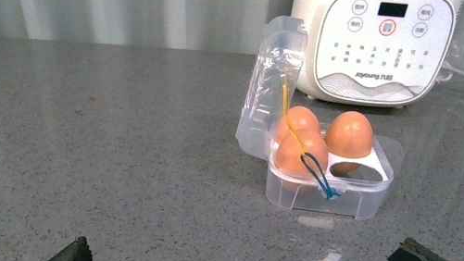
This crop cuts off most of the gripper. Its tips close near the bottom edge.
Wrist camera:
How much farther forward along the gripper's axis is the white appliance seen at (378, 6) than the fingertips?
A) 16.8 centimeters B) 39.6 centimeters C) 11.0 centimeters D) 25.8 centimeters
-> B
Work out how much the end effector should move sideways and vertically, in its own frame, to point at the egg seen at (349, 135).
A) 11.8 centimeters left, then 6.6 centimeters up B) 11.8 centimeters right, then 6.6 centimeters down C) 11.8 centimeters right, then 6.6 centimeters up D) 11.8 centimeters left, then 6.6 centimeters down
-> B
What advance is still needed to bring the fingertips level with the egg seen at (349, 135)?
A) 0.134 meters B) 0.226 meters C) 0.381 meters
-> B
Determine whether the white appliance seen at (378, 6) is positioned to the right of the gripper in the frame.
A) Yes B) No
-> A
